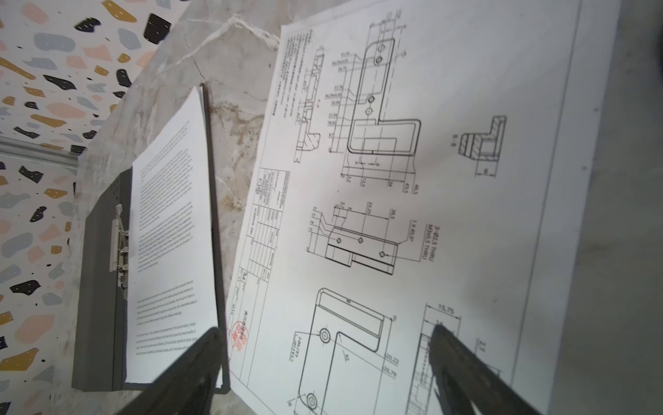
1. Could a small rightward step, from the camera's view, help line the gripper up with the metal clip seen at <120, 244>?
no
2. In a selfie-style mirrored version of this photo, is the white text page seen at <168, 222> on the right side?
yes
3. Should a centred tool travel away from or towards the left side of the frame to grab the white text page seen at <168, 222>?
towards
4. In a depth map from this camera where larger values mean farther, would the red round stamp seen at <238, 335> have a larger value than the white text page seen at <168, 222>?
no
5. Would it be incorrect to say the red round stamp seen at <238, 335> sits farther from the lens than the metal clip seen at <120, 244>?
yes
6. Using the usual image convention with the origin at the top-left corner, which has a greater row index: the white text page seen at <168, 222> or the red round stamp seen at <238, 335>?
the red round stamp
